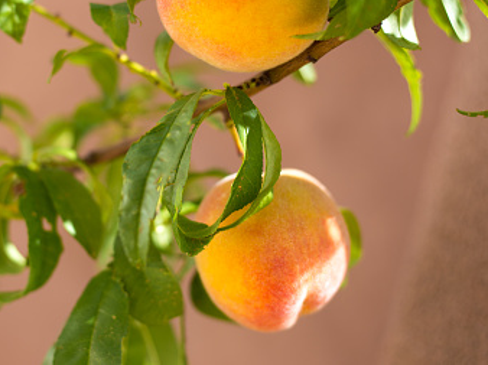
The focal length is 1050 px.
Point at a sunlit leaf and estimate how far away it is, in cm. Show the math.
Location: (152, 175)
Endpoints: (124, 253), (188, 95)
Size in pixels = √((188 − 124)² + (253 − 95)²) = 170 px
Real size ≈ 6.7 cm
Distance = focal length × real size ÷ size in pixels = 1050 × 6.7 ÷ 170 = 41.4 cm
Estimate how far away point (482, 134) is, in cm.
55.5
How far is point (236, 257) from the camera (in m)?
0.46
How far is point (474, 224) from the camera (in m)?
0.55
